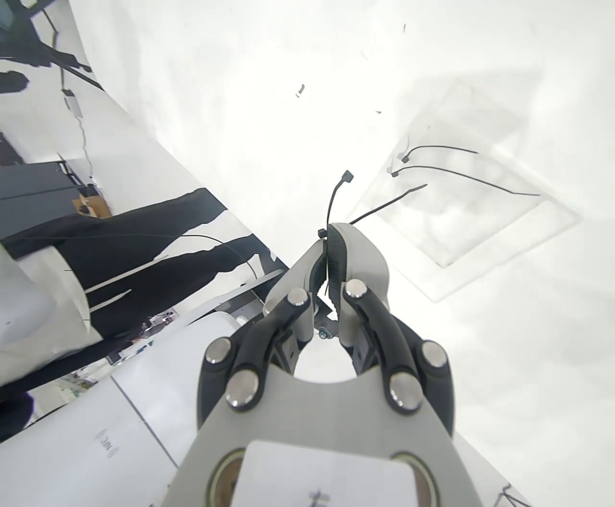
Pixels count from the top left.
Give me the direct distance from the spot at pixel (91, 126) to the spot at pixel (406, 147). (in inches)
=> 141.5
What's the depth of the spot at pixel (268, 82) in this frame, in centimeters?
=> 20.2
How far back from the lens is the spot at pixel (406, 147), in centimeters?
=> 16.0
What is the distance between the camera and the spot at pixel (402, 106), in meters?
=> 0.150
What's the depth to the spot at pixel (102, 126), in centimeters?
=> 216.9
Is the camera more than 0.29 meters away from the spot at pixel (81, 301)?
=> yep
